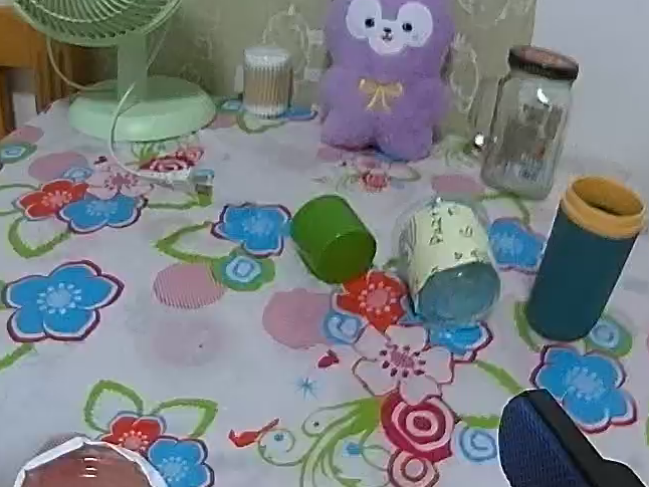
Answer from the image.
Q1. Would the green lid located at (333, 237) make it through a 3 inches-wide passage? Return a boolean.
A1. True

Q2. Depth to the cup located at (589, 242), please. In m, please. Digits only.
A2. 0.349

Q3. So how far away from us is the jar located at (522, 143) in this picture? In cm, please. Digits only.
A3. 54.5

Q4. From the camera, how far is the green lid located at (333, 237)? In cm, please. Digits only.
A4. 42.4

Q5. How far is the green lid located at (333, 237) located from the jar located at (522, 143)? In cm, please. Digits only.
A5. 25.3

